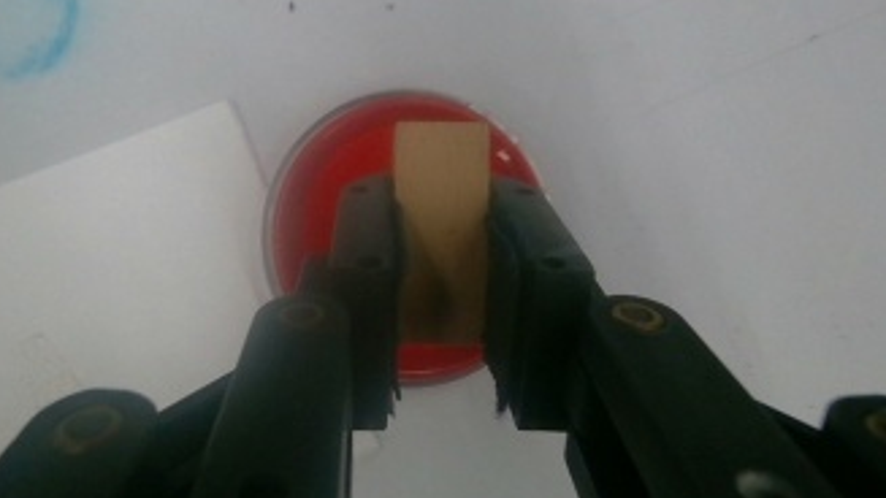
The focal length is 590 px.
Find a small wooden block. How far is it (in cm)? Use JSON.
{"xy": [440, 147], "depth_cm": 9.3}
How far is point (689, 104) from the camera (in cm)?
18.8
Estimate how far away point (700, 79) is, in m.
0.189
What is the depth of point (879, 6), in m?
0.200
